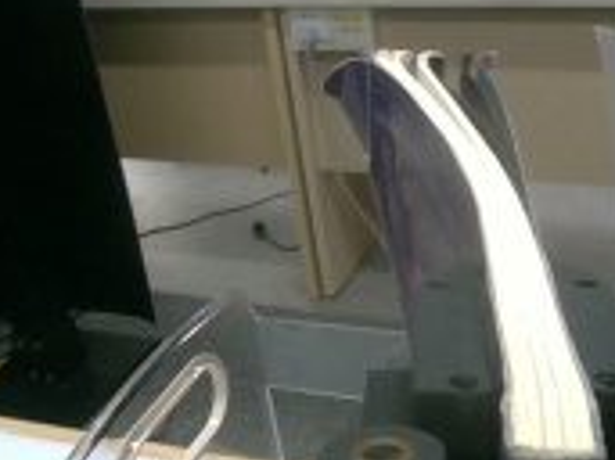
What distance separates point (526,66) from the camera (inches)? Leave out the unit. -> 56.0
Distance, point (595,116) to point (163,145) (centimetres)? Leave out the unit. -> 97.1
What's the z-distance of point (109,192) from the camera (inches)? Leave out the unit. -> 61.4
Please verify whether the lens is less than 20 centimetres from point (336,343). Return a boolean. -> False
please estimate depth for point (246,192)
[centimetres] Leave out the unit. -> 248.3
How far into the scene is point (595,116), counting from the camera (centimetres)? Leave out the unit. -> 141.2
